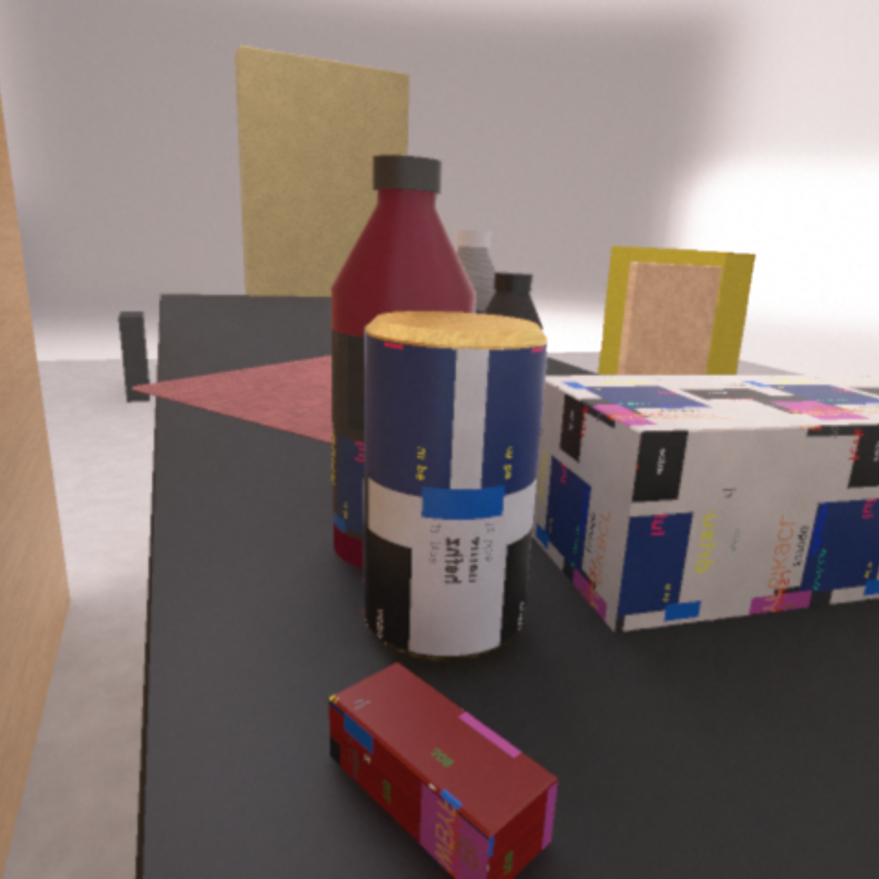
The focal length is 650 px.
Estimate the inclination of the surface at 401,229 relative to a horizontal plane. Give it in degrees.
61
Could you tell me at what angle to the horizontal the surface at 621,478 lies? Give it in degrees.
90
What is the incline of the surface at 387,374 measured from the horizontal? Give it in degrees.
90
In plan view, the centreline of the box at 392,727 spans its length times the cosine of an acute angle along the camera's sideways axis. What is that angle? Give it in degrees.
47
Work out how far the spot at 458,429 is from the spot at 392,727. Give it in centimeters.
9.1
